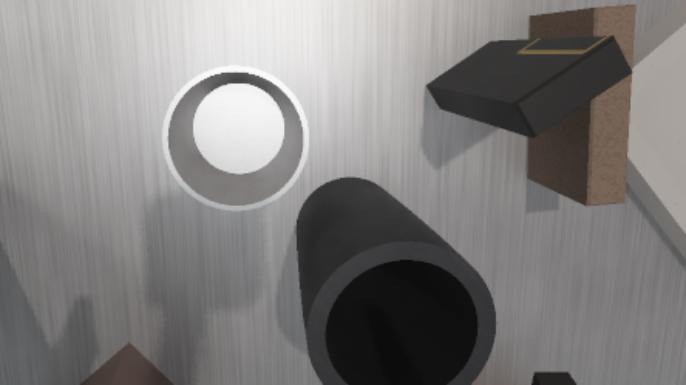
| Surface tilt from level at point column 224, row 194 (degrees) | 81° |
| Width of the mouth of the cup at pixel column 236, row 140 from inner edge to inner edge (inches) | 2 in |
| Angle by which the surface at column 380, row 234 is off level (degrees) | 89° |
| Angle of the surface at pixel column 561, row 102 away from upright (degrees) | 90° |
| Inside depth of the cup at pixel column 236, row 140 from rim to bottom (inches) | 1 in |
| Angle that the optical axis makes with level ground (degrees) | 74° |
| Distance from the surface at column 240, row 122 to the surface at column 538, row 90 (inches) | 4 in |
